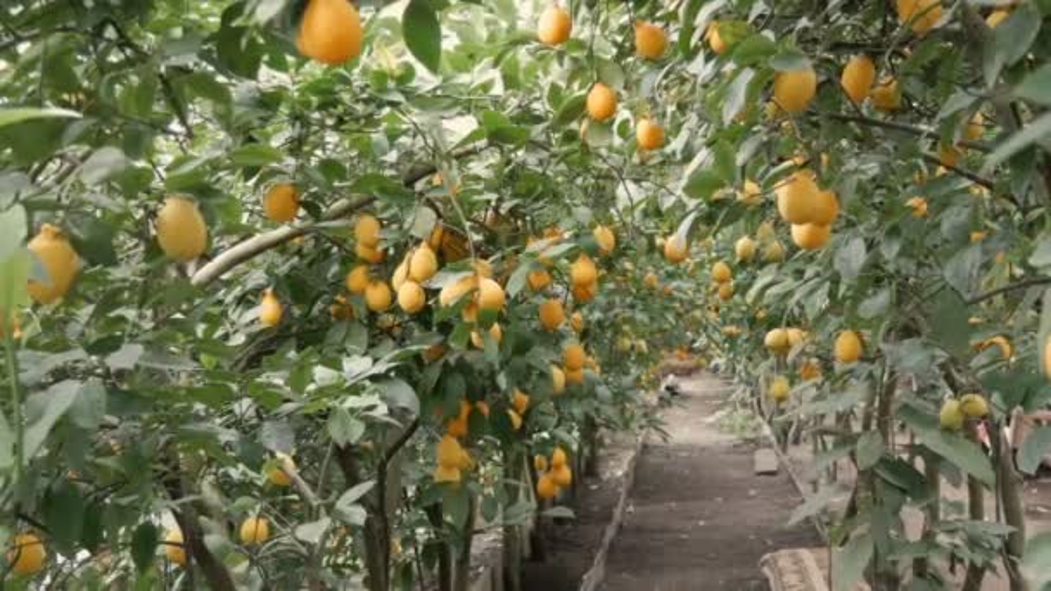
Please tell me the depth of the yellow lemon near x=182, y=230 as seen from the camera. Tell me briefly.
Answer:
Measured from the camera, the yellow lemon near x=182, y=230 is 207.2 cm away.
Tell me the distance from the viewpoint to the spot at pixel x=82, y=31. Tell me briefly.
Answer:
From where the picture was taken, the spot at pixel x=82, y=31 is about 202.8 cm away.
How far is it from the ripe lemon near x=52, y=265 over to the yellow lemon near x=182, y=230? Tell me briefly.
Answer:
Going straight from the ripe lemon near x=52, y=265 to the yellow lemon near x=182, y=230 covers 21.6 cm.
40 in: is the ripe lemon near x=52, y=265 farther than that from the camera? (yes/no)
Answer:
Yes
